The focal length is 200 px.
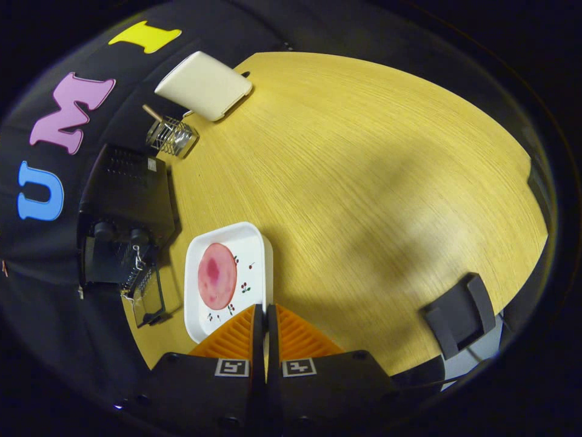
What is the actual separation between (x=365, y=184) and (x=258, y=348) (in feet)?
0.564

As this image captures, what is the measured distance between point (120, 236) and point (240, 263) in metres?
0.230

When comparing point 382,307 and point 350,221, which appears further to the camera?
point 350,221

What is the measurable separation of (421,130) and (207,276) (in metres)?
0.305

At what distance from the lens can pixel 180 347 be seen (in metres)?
0.270

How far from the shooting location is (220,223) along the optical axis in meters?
0.268

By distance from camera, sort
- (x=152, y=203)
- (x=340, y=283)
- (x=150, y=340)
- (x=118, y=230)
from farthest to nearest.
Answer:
(x=150, y=340) > (x=152, y=203) > (x=118, y=230) > (x=340, y=283)

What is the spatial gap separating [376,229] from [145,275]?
0.447 meters

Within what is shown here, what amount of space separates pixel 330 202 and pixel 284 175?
7.0cm

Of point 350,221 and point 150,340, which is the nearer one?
point 350,221

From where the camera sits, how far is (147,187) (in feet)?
1.004

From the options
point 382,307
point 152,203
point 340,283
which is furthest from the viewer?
point 152,203

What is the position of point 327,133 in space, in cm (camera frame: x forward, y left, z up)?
(21.1, -4.5, 11.4)

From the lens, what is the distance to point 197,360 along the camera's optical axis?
0.057m

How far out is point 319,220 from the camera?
0.195 metres

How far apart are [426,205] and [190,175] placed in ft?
1.265

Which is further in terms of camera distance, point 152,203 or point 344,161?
point 152,203

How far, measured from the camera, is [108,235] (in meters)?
0.205

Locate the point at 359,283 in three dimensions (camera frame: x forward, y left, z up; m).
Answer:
(0.159, -0.061, -0.064)

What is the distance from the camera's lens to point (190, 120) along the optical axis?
0.441 m

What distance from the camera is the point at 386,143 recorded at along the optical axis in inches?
6.80

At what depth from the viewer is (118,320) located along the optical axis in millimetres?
596

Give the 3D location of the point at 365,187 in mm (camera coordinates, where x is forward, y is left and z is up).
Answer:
(177, -71, 33)
